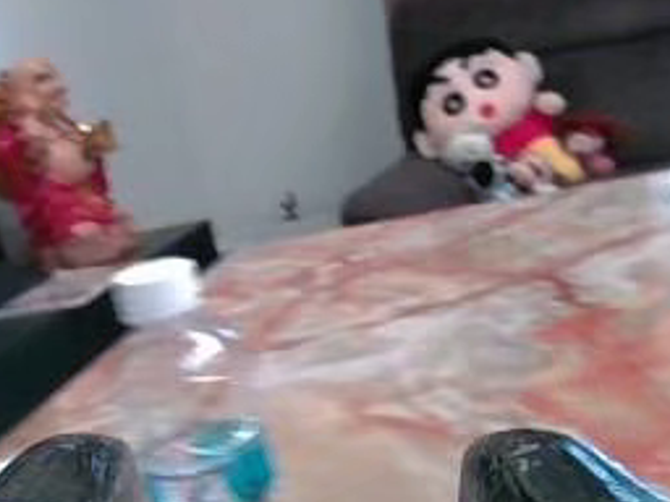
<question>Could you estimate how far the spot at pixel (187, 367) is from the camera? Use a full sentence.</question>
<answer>The picture puts the spot at pixel (187, 367) at a depth of 391mm.</answer>
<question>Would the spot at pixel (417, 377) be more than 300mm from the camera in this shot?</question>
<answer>Yes</answer>
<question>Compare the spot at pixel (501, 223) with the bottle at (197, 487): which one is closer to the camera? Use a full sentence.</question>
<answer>Of the bottle at (197, 487) and the spot at pixel (501, 223), the one nearer the lens is the bottle at (197, 487).</answer>
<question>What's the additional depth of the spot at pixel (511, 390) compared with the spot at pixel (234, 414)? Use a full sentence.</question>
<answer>How much farther the spot at pixel (511, 390) is than the spot at pixel (234, 414) from the camera: 170mm.</answer>
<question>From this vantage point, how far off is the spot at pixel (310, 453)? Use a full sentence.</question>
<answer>The camera sees the spot at pixel (310, 453) at a depth of 545mm.</answer>
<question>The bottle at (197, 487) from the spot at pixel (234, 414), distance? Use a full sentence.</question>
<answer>Measured in 3D, the distance from the bottle at (197, 487) to the spot at pixel (234, 414) is 32mm.</answer>
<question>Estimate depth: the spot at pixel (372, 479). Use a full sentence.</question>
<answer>Measured from the camera, the spot at pixel (372, 479) is 499mm away.</answer>
